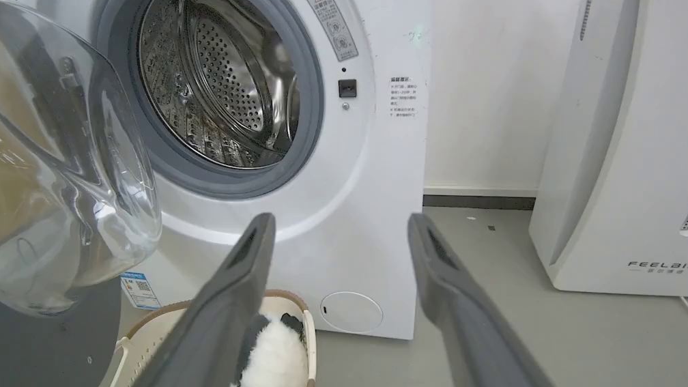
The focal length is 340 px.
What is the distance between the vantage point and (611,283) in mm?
672

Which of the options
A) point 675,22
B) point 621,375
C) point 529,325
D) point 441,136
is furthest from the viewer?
point 441,136

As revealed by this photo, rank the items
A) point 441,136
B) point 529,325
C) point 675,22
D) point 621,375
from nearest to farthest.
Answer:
point 675,22 → point 621,375 → point 529,325 → point 441,136

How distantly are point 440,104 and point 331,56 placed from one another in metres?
0.56

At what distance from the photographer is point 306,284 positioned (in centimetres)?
58.0

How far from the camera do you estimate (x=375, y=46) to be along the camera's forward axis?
1.229ft

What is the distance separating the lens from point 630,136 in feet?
1.69

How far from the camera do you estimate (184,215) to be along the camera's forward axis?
57.5 centimetres

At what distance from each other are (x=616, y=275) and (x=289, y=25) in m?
0.75

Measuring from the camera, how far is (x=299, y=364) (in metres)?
0.50

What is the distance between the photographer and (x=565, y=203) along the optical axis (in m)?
0.66

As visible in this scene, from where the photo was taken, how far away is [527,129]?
0.89 m

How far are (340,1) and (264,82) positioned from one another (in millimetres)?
493

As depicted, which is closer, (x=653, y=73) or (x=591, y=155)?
(x=653, y=73)

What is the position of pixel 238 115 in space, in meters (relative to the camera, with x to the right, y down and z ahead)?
(-0.272, -0.203, 0.869)

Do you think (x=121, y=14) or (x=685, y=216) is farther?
(x=685, y=216)

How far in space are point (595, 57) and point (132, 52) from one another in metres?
0.73

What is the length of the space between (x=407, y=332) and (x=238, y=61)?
70.5 cm

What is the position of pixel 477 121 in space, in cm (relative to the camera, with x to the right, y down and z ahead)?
(35.3, -18.9, 90.2)

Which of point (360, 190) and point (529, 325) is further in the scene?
point (529, 325)

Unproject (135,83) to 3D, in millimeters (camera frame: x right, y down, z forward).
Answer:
(-330, -174, 525)

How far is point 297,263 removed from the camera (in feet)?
1.83

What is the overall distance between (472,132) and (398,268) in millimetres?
546
